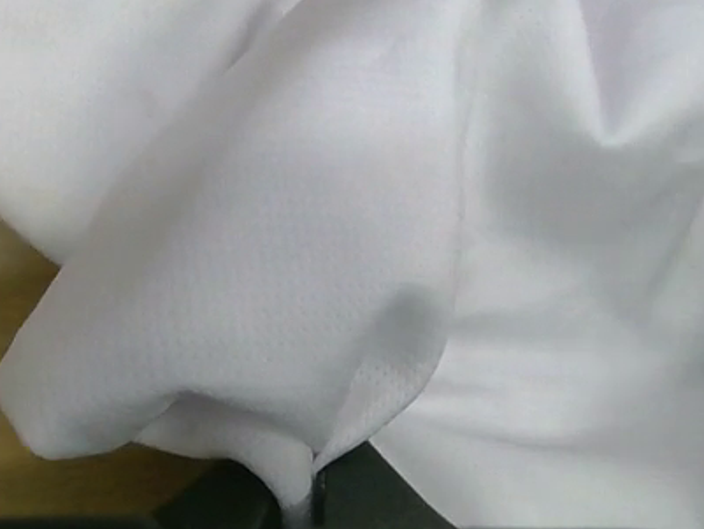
Query: Say the depth of the surface at [302, 160]. Use inches. Return JSON.
Result: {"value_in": 4.0}
Query: what is distance of the surface at [141, 79] to the camera
Use inches. Return JSON.
Result: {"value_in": 5.1}
Query: closer one? the surface at [188, 338] / the surface at [134, 39]
Return JSON.
Result: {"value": "surface at [188, 338]"}
Query: How far is the surface at [271, 376] from me, looking through this camera? Use inches. Return JSON.
Result: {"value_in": 3.6}
Query: what is distance of the surface at [432, 417] to the camera
Use inches. Return JSON.
Result: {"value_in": 6.1}
Query: What is the distance between the camera and the surface at [43, 32]? Use inches. Return JSON.
Result: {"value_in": 4.7}
